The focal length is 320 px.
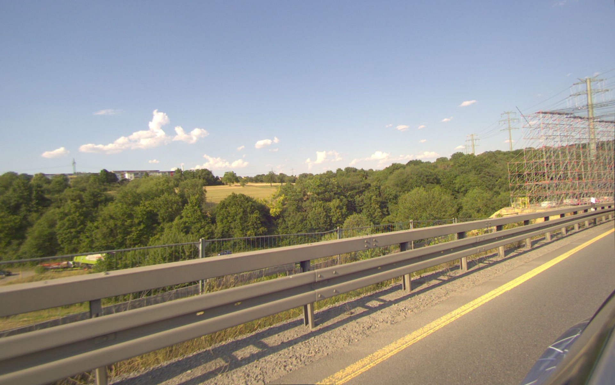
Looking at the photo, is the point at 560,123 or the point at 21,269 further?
the point at 21,269

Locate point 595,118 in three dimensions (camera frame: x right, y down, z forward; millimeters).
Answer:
(59272, -13679, 64402)

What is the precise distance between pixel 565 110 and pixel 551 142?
5806mm

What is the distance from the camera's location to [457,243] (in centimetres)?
1134

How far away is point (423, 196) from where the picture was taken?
201ft

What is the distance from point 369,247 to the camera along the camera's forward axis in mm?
53247

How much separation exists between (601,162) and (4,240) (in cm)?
14715

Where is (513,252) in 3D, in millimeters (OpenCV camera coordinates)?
(5191, 1495, 7845)

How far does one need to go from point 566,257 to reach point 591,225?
30.5 ft

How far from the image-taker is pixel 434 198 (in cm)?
5958

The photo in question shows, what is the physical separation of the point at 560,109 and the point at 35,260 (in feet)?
390

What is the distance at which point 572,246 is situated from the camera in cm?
835

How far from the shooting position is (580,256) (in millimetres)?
7127

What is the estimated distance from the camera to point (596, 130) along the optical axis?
2461 inches

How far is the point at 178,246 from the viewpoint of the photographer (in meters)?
44.0

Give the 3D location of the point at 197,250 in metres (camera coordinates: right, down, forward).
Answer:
(-15.12, 8.50, 45.39)

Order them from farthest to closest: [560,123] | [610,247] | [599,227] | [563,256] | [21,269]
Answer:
1. [21,269]
2. [560,123]
3. [599,227]
4. [610,247]
5. [563,256]

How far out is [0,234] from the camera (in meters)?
79.1

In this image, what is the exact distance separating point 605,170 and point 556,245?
77.1 m

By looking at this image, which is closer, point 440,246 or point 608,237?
point 440,246

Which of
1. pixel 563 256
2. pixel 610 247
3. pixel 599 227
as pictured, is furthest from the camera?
pixel 599 227

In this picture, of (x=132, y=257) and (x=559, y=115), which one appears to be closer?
(x=132, y=257)

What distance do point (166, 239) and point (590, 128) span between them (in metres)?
78.8
